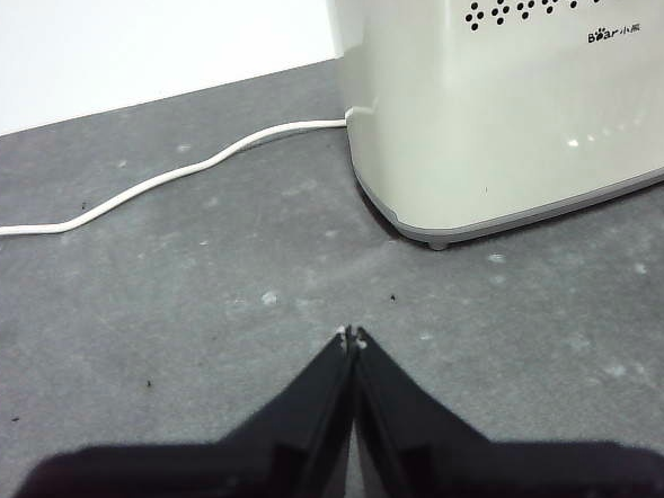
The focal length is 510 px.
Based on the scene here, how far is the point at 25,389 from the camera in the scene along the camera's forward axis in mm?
302

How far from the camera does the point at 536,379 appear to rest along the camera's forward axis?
24.6 centimetres

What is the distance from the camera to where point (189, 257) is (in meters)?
0.385

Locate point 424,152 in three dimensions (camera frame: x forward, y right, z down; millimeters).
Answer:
(288, 52, -55)

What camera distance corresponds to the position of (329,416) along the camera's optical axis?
0.092 meters

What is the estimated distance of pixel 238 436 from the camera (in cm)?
8.1

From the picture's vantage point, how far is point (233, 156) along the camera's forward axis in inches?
20.55

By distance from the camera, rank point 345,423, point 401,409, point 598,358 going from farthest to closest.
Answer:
point 598,358
point 345,423
point 401,409

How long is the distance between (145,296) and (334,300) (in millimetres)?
133

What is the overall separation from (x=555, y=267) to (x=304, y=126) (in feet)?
1.036

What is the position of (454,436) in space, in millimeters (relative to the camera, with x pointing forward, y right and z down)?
(79, 19, 29)

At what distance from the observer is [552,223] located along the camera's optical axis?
340 millimetres

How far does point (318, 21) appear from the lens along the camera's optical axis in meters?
0.718

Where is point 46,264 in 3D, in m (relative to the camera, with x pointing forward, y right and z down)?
(0.412, -0.223, 0.012)

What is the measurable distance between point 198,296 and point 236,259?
0.041 metres

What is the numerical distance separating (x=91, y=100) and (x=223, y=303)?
0.495 meters

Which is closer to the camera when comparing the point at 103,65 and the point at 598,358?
the point at 598,358

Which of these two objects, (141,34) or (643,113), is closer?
(643,113)

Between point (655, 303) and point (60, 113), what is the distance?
0.710m

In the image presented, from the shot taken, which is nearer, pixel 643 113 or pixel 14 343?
pixel 643 113

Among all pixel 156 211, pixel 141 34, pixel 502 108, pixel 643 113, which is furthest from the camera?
pixel 141 34

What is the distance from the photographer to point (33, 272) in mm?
406

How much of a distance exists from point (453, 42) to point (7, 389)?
31.3 centimetres
